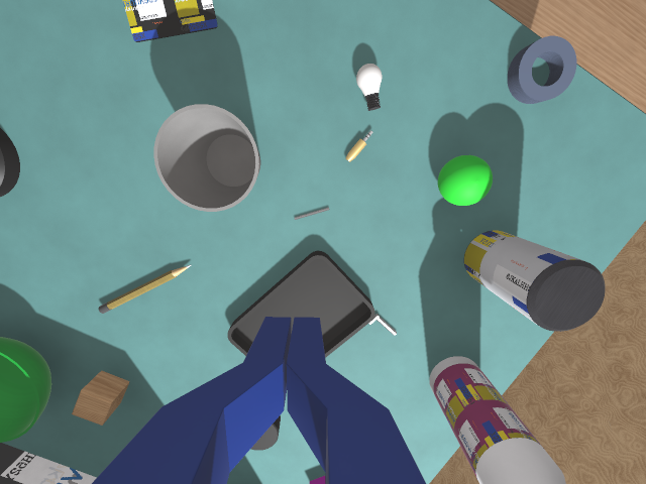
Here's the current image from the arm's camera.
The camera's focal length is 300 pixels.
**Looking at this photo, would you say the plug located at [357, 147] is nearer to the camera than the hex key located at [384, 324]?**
yes

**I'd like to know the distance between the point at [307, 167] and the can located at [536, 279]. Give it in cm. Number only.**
24.3

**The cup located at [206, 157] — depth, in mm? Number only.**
331

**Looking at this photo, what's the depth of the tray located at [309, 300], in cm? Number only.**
37.7

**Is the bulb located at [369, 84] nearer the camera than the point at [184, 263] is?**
yes

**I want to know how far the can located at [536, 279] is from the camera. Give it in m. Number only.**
0.252

